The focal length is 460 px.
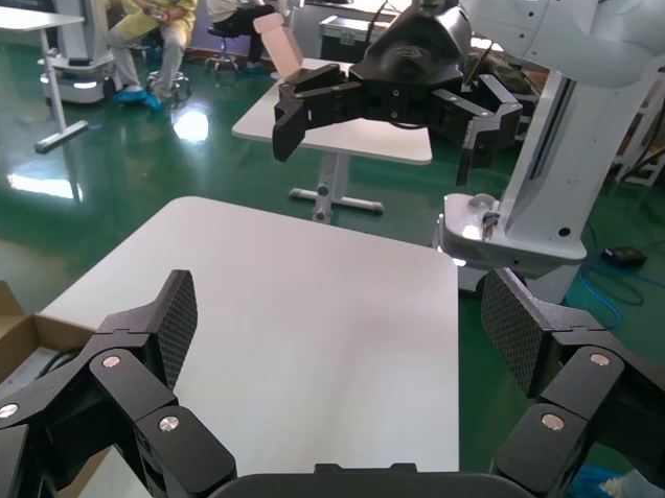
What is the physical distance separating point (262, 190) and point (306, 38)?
1.89 meters

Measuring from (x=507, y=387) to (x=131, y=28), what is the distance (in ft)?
11.53

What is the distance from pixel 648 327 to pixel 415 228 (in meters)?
1.21

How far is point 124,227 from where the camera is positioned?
2217 millimetres

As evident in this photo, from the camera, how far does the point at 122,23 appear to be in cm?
335.7

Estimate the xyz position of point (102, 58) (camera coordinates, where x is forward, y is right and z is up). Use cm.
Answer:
(352.1, -183.1, 151.9)

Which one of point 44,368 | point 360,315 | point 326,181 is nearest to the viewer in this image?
point 44,368

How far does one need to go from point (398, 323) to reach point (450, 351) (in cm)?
8.6

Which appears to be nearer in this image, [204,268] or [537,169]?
[204,268]

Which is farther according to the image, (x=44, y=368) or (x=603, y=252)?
(x=603, y=252)

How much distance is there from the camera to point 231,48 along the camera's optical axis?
4.69 m

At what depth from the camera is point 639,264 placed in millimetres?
2618

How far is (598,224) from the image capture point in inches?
119.14

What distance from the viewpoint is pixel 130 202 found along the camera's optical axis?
95.39 inches

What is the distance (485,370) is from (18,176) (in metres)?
2.66

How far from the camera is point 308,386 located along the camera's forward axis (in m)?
0.58

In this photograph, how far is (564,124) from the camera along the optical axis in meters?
1.64

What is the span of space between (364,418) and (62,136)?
3136mm

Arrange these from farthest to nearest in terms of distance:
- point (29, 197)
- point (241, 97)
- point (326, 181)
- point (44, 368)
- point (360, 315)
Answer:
point (241, 97) → point (29, 197) → point (326, 181) → point (360, 315) → point (44, 368)

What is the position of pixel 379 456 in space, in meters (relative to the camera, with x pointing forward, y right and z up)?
(0.514, 0.052, -0.236)

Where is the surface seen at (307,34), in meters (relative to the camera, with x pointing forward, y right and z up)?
(3.881, -0.214, 1.829)

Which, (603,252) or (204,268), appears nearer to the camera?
(204,268)

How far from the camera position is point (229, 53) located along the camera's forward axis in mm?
4697
